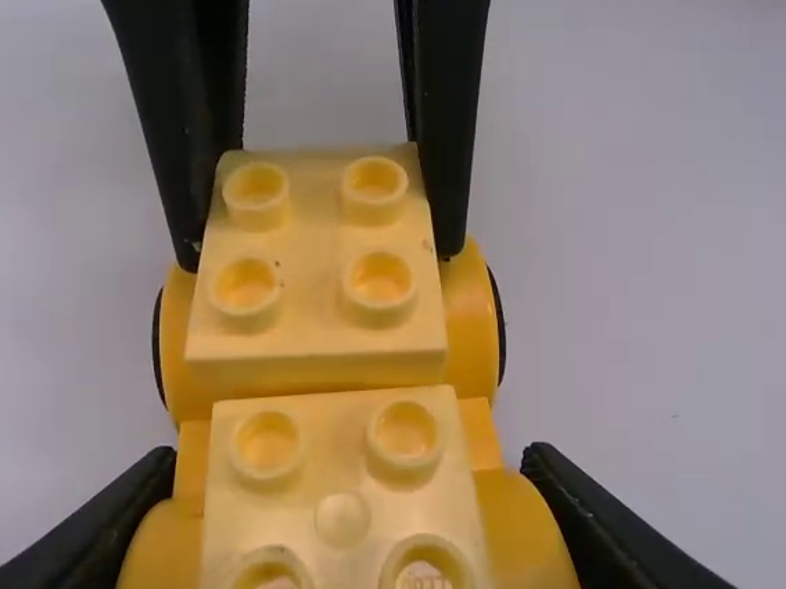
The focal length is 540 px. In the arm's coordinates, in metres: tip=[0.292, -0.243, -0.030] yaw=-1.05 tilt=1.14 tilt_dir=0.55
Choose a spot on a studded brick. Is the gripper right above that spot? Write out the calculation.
Studded brick: pixel (343, 531)
Where the gripper would land: (357, 475)
Offset right in the image ≈ 0.001 m
Offset up in the image ≈ -0.017 m
Image right, in the arm's axes = (cos(yaw), sin(yaw)) = (cos(-1.05), sin(-1.05)) = (0.498, -0.867)
Image up, in the arm's axes = (-sin(yaw), cos(yaw)) = (0.867, 0.498)
Move = offset right * image right + offset up * image up = 0.001 * (0.498, -0.867) + (-0.017) * (0.867, 0.498) = (-0.014, -0.009) m
Goal = tip + move = (0.292, -0.243) + (-0.014, -0.009) = (0.278, -0.252) m
Distance to move = sqrt((-0.014)^2 + (-0.009)^2) = 0.017 m
Lined up (within 0.02 m)? 0.017 < 0.02, so yes
